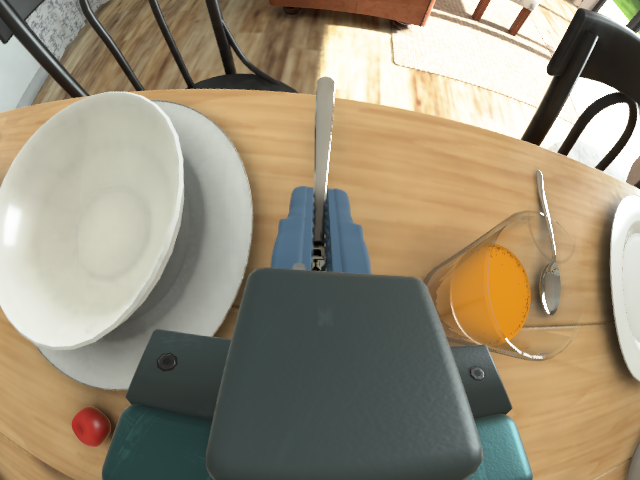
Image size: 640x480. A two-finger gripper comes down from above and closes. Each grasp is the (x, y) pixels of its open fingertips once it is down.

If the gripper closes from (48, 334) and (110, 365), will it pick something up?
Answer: No

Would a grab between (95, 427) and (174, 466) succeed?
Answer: No

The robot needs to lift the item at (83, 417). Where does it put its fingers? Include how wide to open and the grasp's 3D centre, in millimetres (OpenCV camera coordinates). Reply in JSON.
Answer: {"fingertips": [[84, 392], [116, 452]], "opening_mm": 51, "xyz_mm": [-163, 136, 158]}

